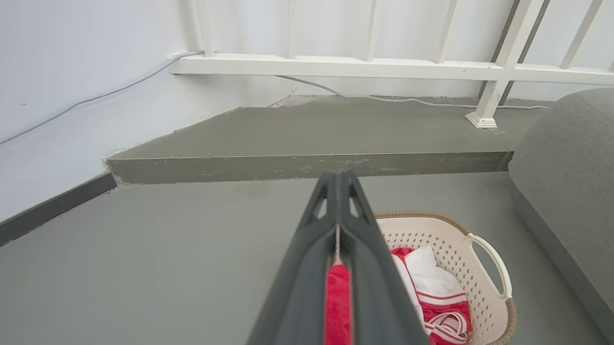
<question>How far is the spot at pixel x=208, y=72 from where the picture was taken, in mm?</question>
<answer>The spot at pixel x=208, y=72 sits about 720 mm away.</answer>
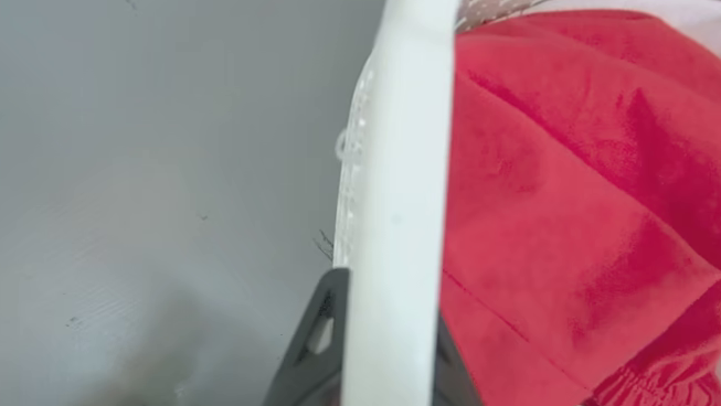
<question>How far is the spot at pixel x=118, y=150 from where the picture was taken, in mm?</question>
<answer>The spot at pixel x=118, y=150 sits about 201 mm away.</answer>
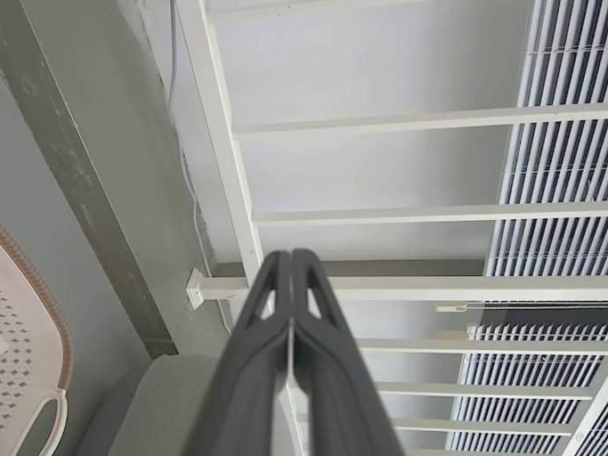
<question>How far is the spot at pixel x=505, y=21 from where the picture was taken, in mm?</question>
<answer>The spot at pixel x=505, y=21 sits about 846 mm away.</answer>
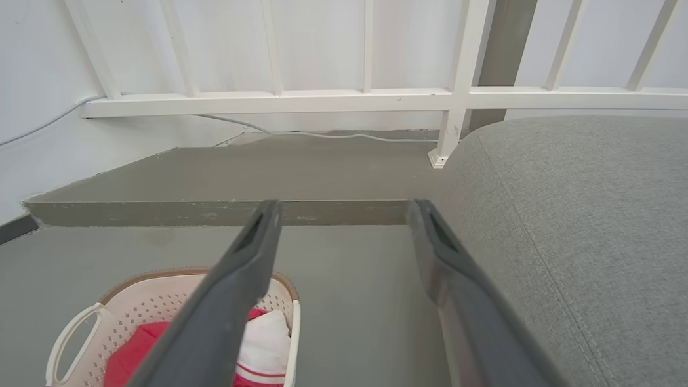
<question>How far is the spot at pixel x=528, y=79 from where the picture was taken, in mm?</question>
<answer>The spot at pixel x=528, y=79 sits about 867 mm away.</answer>
